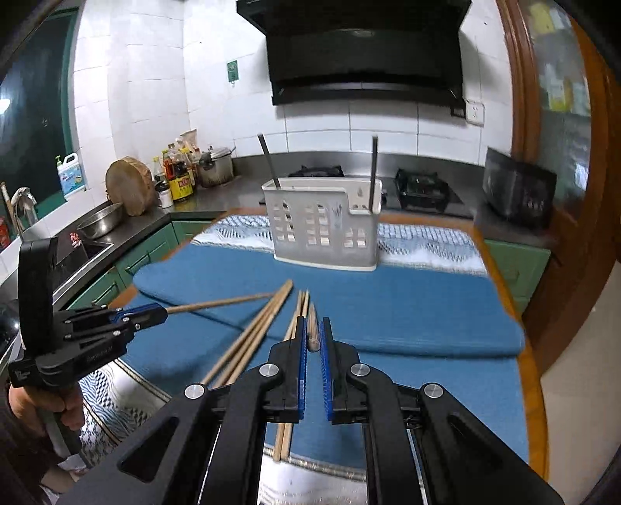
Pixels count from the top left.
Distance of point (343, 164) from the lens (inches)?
43.1 inches.
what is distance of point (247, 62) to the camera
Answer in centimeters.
90.0 centimeters.
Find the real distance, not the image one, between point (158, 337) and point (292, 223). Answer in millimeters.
292 millimeters.
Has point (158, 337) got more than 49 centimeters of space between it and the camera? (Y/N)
N.
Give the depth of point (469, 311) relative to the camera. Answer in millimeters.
291 millimeters.
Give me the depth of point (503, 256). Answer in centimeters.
59.2 centimeters.
